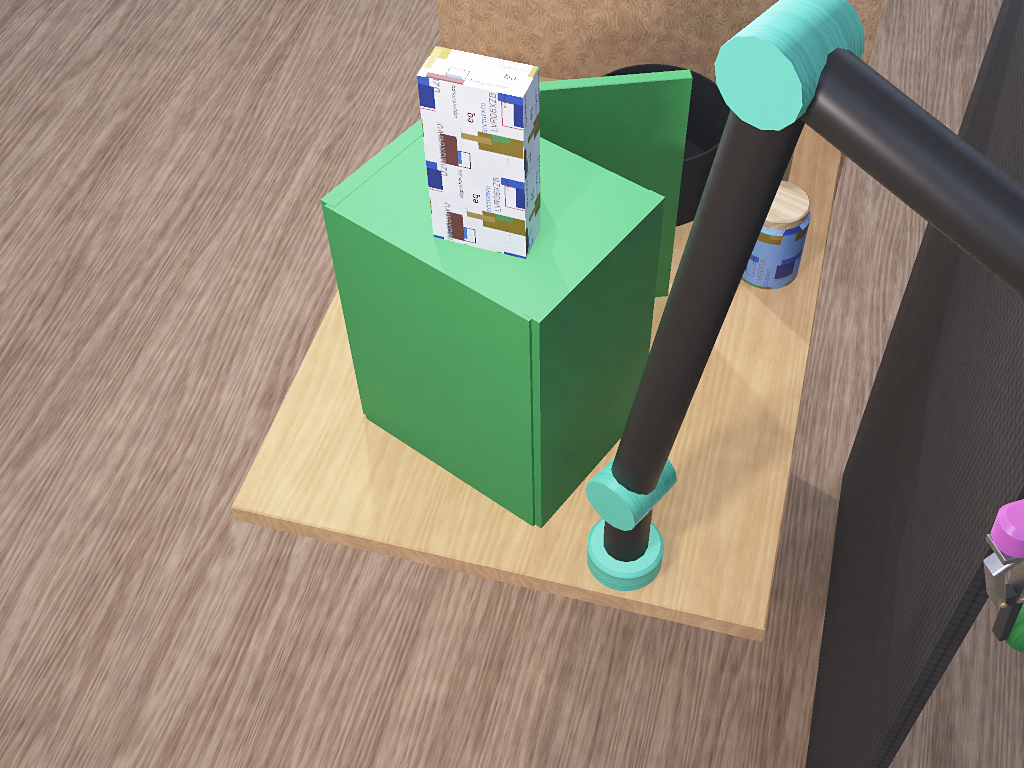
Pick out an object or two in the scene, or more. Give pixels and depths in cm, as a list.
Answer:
- box [482,149]: 101.0 cm

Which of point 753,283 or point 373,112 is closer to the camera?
point 753,283

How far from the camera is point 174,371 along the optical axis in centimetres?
257.4

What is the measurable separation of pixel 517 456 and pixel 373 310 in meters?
0.207

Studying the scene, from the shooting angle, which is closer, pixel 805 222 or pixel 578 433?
pixel 578 433

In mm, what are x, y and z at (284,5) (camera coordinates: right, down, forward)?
(-636, -1058, 3389)

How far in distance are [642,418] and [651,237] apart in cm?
21.3

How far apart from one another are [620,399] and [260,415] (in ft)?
4.394

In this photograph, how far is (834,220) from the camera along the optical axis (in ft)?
9.214

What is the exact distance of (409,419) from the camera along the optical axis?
1.336m

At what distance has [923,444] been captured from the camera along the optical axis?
145.8 cm

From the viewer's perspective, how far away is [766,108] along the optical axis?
2.327ft

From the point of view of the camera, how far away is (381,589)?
2.238 meters

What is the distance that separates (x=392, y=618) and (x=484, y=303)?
124.3 centimetres

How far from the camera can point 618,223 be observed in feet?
3.678

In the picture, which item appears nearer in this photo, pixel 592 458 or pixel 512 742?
pixel 592 458

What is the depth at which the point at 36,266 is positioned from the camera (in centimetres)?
277.8

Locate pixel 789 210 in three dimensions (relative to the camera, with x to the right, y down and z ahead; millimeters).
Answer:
(329, -206, 1438)
